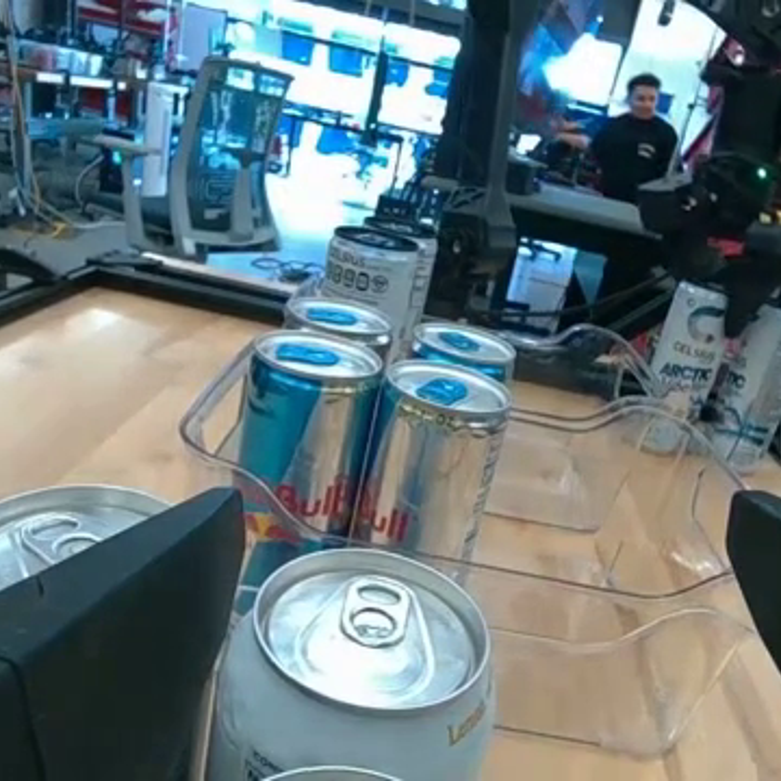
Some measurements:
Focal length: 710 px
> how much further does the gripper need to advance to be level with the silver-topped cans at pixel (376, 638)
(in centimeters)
3.6cm
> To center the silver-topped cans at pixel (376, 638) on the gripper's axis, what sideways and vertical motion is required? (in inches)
Left by 0.9in and down by 2.0in
